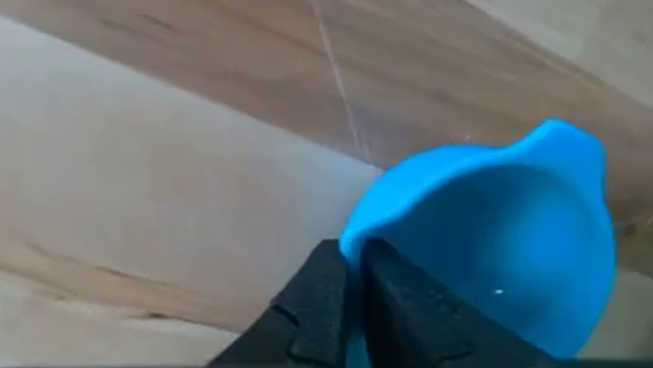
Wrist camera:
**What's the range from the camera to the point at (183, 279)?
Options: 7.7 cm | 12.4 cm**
12.4 cm

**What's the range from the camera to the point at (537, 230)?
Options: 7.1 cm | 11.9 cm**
11.9 cm

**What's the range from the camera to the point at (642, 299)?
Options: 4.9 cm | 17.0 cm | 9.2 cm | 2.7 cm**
17.0 cm

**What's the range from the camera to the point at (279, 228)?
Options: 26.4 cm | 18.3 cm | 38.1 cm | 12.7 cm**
12.7 cm

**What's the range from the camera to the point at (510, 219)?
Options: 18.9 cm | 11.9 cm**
11.9 cm

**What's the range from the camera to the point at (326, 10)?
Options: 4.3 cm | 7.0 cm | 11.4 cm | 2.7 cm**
11.4 cm

